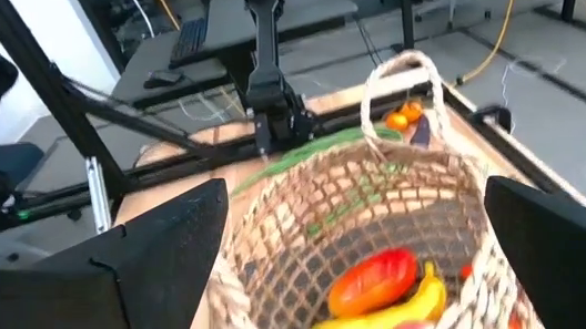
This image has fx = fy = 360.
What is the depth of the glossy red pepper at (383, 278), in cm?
40.8
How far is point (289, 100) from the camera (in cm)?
74.3
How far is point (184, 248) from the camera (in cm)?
7.9
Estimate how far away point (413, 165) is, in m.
0.402
